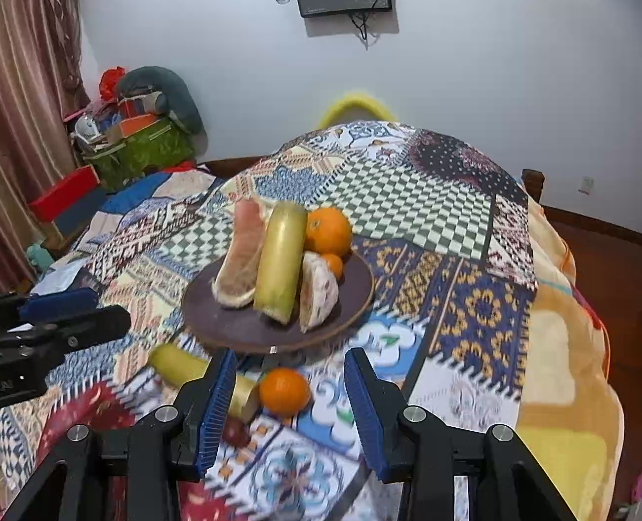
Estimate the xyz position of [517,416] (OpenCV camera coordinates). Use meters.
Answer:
(0.164, 0.120, 0.186)

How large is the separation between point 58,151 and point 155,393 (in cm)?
185.9

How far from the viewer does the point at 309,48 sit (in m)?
1.17

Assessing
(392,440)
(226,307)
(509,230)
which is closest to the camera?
(392,440)

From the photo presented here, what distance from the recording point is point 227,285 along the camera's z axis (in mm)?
286

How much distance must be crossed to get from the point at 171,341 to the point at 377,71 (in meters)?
1.36

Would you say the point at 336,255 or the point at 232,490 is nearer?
the point at 232,490

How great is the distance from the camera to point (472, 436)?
2.70 inches

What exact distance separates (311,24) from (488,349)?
143.8 cm

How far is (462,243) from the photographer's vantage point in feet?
1.17

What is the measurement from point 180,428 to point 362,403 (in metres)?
0.06

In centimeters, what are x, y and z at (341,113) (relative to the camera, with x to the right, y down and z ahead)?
(10.9, -70.1, 133.8)

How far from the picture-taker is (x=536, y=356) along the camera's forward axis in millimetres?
225

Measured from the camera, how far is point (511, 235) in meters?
0.37

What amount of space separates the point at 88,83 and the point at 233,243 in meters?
2.20

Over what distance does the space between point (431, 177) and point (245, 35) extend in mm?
1299

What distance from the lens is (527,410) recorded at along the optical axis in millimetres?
188

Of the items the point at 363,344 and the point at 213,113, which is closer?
the point at 363,344

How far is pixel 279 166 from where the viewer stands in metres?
0.55

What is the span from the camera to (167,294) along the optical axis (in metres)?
0.32

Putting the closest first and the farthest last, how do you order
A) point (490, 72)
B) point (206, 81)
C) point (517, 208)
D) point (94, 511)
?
point (94, 511)
point (517, 208)
point (490, 72)
point (206, 81)

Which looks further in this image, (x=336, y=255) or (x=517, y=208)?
(x=517, y=208)

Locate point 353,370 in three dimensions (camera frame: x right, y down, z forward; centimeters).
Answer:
(1.2, 3.8, 10.3)
